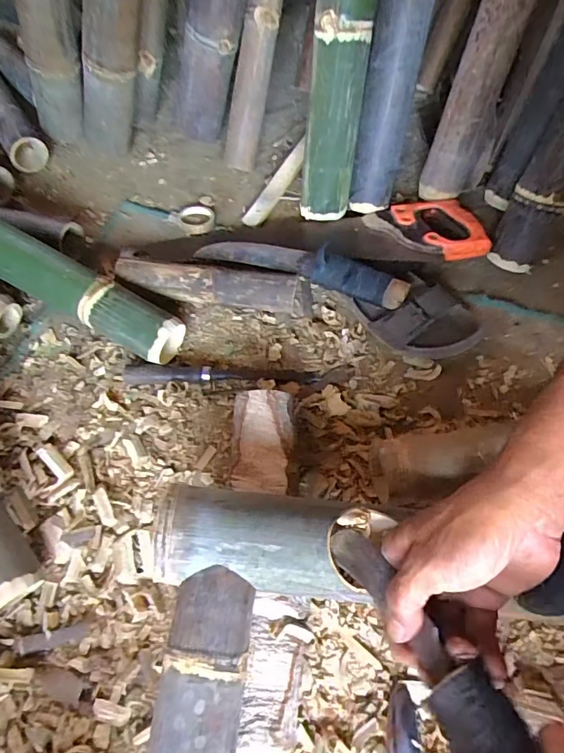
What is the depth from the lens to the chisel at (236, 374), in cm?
58.2
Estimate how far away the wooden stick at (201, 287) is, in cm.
62.3
